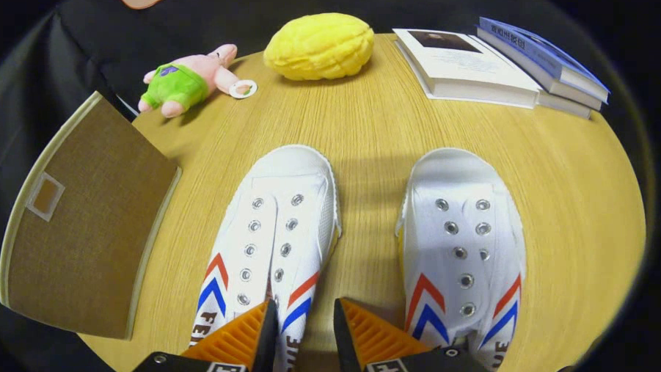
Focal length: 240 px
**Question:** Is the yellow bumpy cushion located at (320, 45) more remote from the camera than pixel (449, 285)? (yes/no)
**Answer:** Yes.

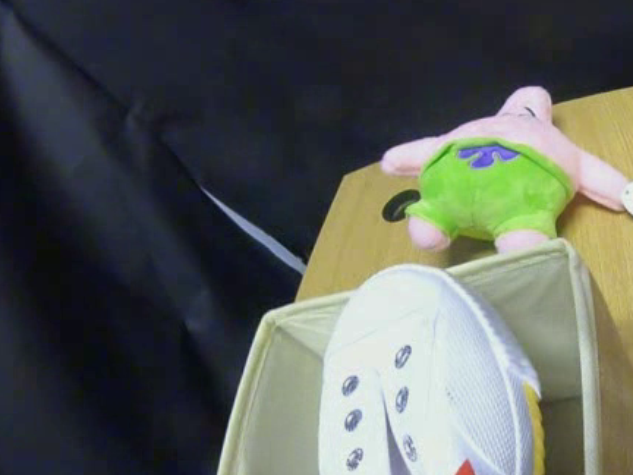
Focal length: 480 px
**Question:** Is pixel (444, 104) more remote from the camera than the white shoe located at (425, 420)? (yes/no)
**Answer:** Yes.

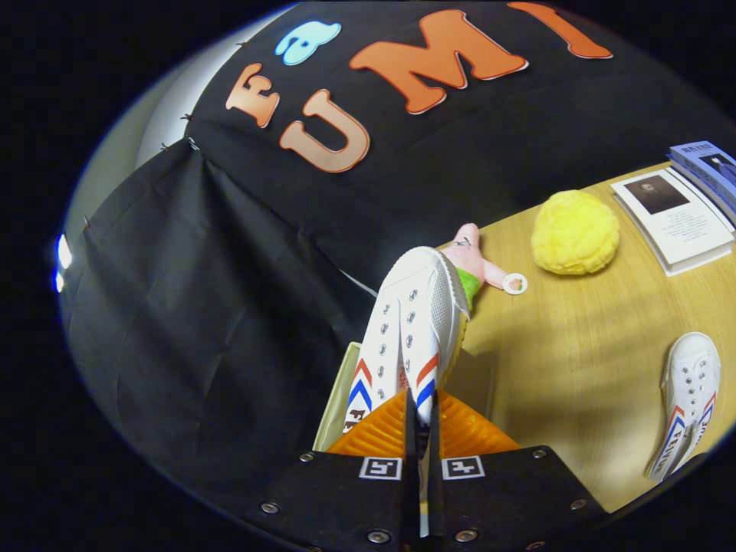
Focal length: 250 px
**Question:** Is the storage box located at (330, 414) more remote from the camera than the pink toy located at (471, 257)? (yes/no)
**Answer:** No.

